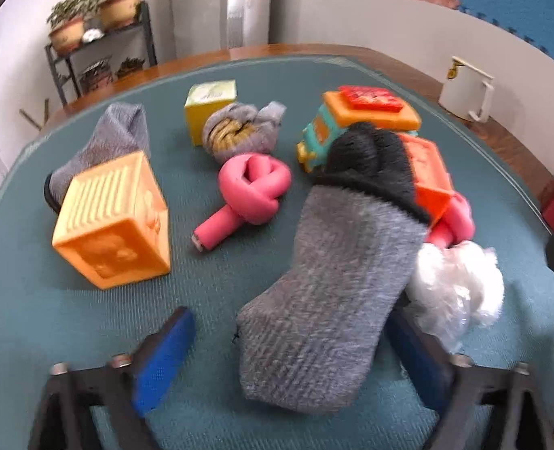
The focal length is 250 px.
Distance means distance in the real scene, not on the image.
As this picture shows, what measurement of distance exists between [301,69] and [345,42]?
0.642 metres

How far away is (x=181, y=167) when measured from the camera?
17.0cm

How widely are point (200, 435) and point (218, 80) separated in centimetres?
36.8

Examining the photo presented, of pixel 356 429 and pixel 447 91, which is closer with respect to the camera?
pixel 356 429

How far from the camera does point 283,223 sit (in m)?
0.137

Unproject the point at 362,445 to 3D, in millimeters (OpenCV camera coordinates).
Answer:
(33, 87, 65)

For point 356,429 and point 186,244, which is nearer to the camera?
point 356,429

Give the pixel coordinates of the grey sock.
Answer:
(327,297)

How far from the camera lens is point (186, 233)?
0.133 m

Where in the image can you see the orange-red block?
(428, 172)

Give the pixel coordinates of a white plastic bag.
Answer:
(456, 293)

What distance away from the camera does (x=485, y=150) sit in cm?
21.5

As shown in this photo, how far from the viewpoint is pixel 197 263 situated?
0.121 metres

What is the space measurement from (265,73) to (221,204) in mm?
267

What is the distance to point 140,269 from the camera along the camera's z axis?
109 mm

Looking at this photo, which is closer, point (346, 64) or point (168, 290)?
point (168, 290)

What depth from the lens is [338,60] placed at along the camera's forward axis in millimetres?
395

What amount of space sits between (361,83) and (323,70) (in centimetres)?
7.2

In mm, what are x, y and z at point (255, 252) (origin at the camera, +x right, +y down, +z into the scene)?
(-11, 14, 125)

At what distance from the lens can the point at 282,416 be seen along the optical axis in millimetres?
76
